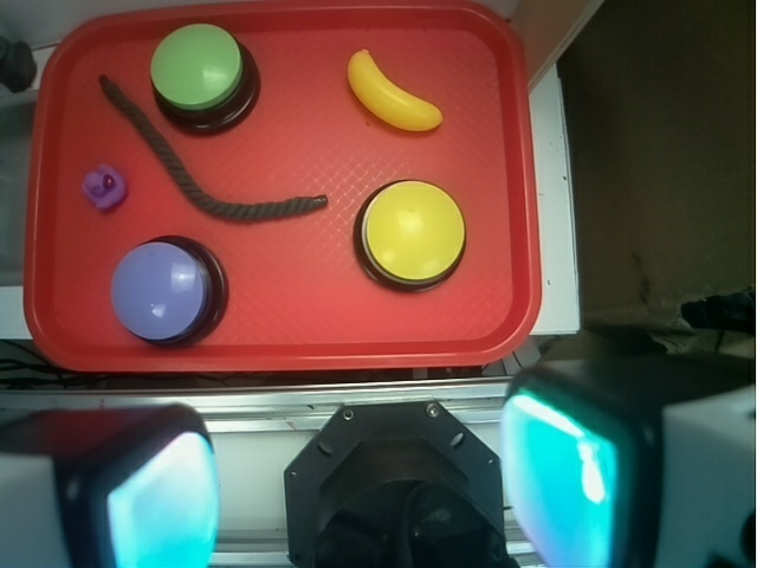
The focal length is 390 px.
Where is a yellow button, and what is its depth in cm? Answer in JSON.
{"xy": [411, 233], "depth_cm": 28.2}
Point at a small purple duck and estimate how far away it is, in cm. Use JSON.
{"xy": [104, 186], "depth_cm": 29.8}
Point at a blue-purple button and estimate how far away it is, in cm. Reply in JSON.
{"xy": [166, 290], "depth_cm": 27.0}
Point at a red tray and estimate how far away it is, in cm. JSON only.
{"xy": [296, 326], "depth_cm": 30.5}
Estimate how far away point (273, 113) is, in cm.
31.7
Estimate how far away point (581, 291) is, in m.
0.326
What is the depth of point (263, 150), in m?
0.315
